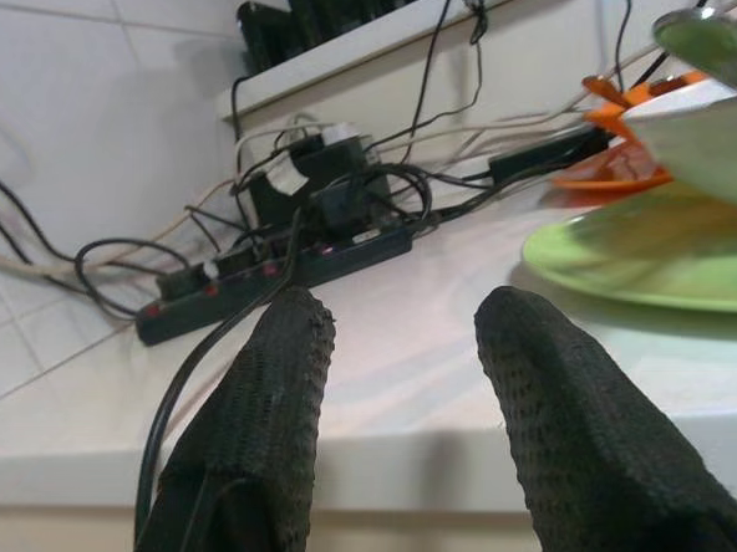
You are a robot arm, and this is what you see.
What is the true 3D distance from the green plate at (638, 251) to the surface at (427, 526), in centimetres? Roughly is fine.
17

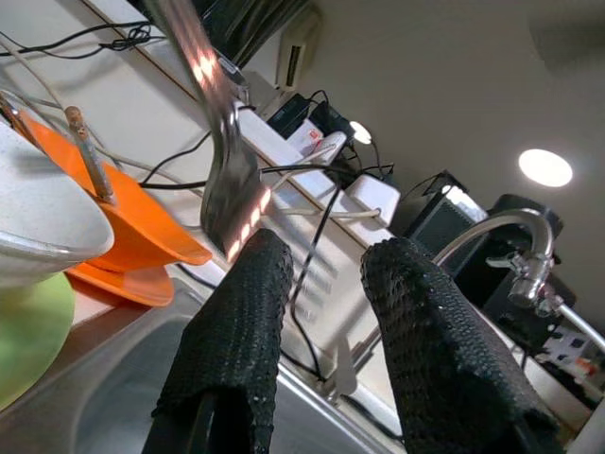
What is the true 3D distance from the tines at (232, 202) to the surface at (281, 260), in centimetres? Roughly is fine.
4

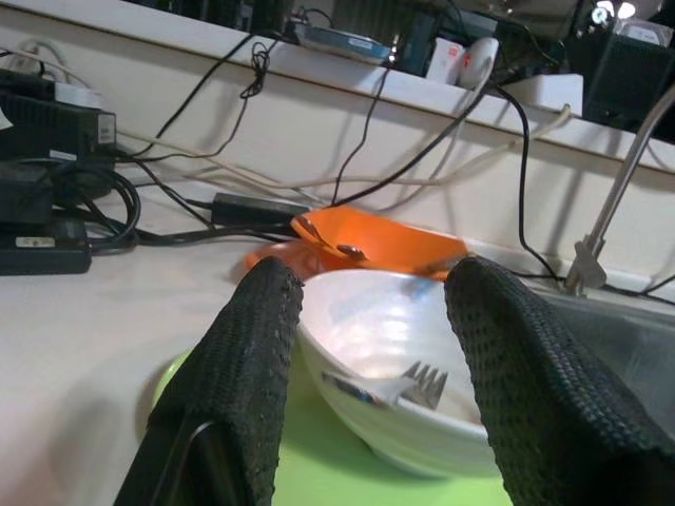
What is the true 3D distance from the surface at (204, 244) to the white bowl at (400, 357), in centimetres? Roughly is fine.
28

